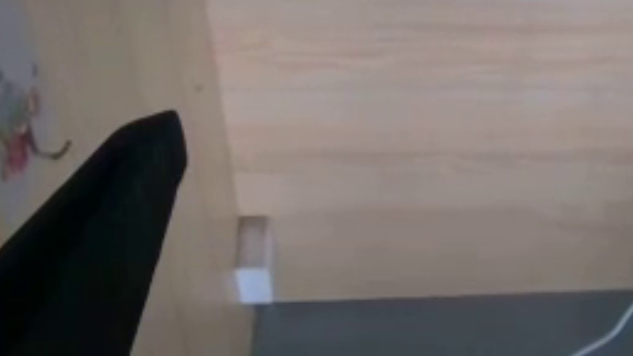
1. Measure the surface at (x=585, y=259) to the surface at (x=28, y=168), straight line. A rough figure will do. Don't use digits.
ninety-three centimetres
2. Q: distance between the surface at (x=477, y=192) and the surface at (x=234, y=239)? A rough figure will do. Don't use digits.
thirty-one centimetres
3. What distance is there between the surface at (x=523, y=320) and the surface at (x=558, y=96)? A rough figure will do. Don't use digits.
forty-one centimetres
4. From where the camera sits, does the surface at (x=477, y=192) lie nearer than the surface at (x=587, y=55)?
nope
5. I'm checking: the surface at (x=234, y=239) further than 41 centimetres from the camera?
yep
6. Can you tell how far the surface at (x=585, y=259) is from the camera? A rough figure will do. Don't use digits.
one hundred fourteen centimetres
